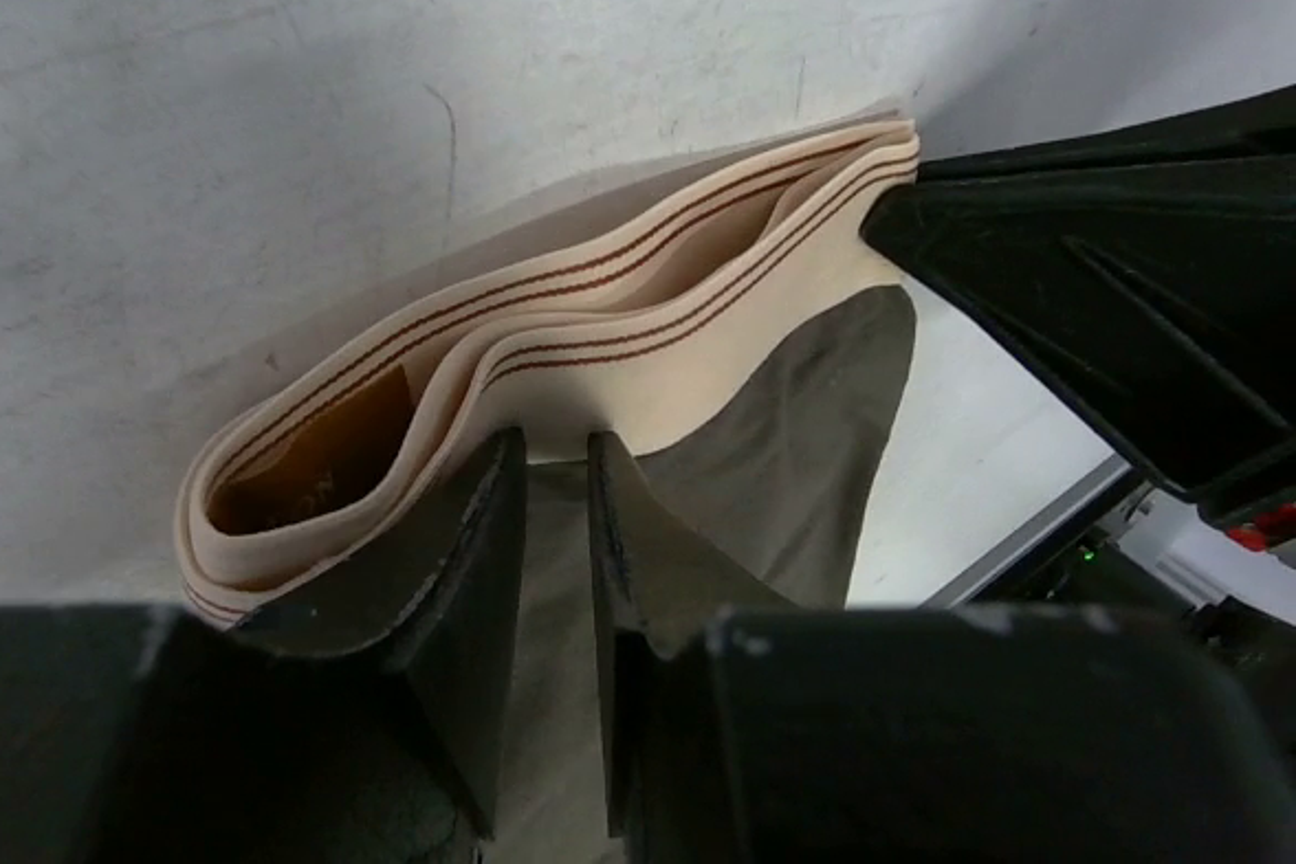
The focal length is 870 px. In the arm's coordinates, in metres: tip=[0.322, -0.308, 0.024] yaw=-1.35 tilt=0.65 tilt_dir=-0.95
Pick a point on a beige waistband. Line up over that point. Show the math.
Beige waistband: pixel (632, 330)
Where the gripper would land: (558, 445)
Gap right in the picture ≈ 0.013 m
Gap up in the picture ≈ 0.022 m
Picture right, in the arm's axes = (cos(yaw), sin(yaw)) = (cos(-1.35), sin(-1.35)) = (0.219, -0.976)
Picture up, in the arm's axes = (-sin(yaw), cos(yaw)) = (0.976, 0.219)
Move = gap right × picture right + gap up × picture up = 0.013 × (0.219, -0.976) + 0.022 × (0.976, 0.219) = (0.024, -0.008) m
Target = tip + move = (0.322, -0.308) + (0.024, -0.008) = (0.346, -0.316) m
Distance to move = √(0.024² + (-0.008)²) = 0.025 m
Lined up already (within 0.02 m)? 0.025 ≥ 0.02, so no
